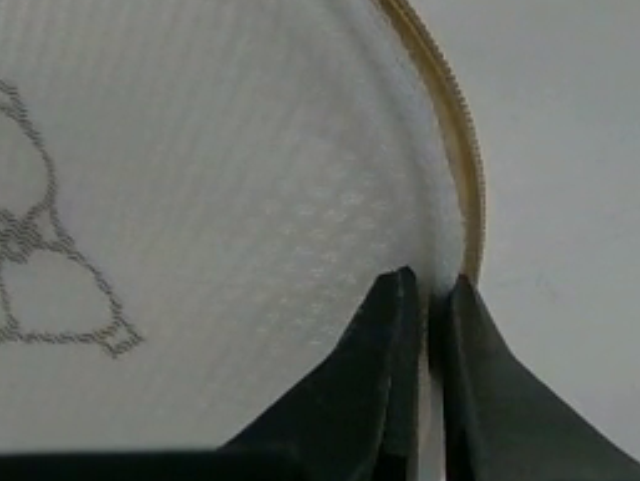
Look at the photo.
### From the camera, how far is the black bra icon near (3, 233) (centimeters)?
16.7 centimeters

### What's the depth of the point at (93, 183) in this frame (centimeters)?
15.7 centimeters

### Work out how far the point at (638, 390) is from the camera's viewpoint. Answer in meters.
0.387 meters

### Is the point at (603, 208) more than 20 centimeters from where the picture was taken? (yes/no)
yes

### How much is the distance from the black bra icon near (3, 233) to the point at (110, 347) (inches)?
1.0 inches

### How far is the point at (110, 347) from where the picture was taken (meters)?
0.173 meters

